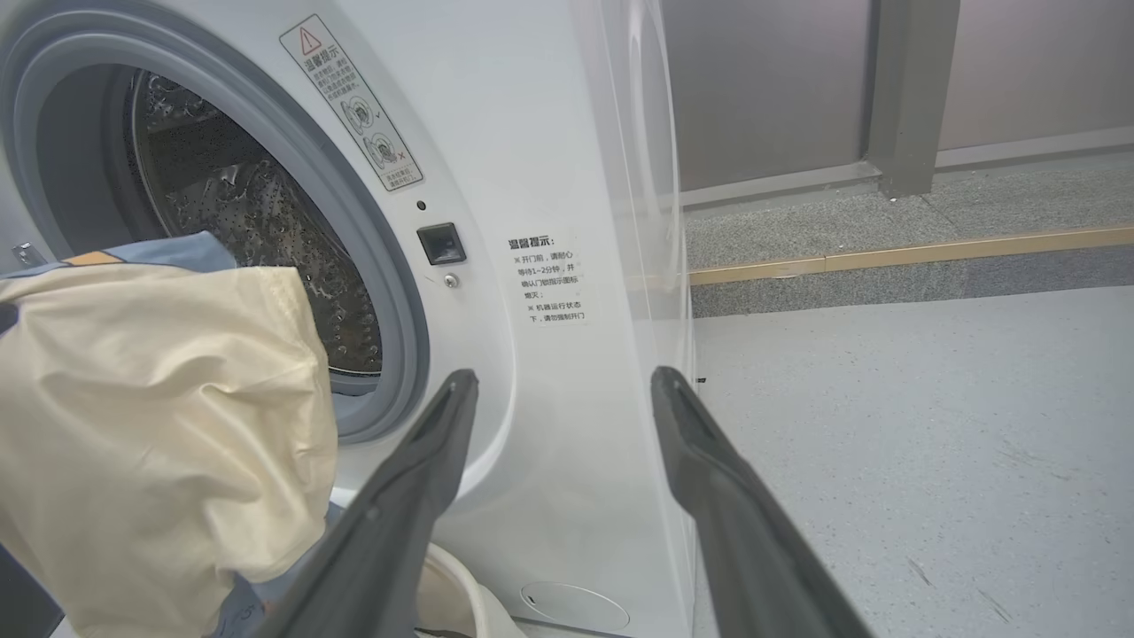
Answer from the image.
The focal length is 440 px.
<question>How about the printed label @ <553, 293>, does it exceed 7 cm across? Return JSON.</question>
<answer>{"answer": false}</answer>
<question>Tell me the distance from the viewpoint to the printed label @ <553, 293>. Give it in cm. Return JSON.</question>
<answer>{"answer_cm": 22.1}</answer>
